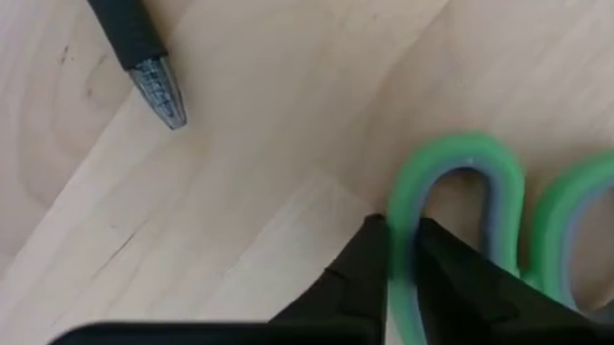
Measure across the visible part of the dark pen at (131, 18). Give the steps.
Actual span ≈ 1.0 cm
Edge pixels: (105, 32), (147, 11)
Apparent span = √((147 - 105)² + (32 - 11)²) = 47 px
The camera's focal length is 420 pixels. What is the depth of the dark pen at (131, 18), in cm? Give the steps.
Depth = focal length · actual span / apparent span = 420 · 1.0 / 47 = 8.9 cm
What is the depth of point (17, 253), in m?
0.113
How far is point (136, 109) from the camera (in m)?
0.104
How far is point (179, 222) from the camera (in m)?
0.109
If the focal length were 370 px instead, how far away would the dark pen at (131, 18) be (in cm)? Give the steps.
Depth = focal length · actual span / apparent span = 370 · 1.0 / 47 = 7.9 cm
